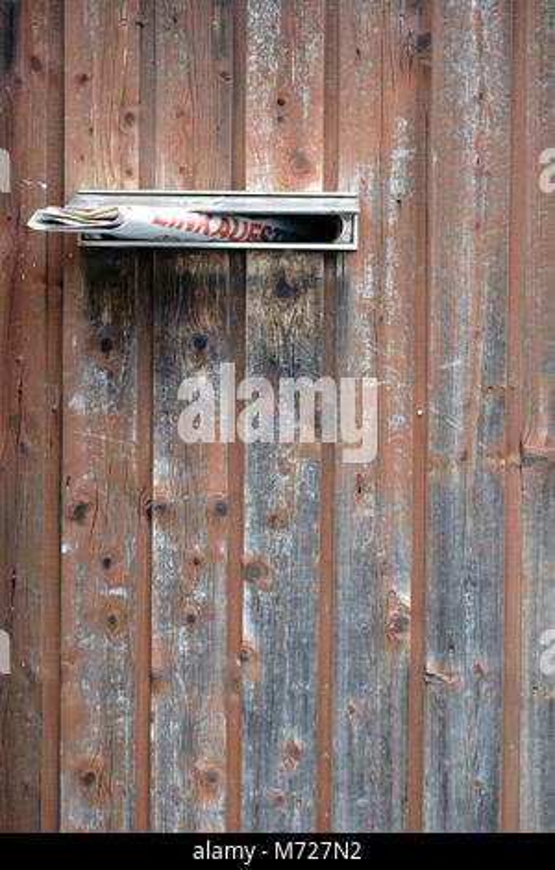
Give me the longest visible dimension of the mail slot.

33.8 cm

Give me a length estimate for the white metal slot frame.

33.2 cm

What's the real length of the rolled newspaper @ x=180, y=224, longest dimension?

34.9 cm

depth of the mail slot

105.2 cm

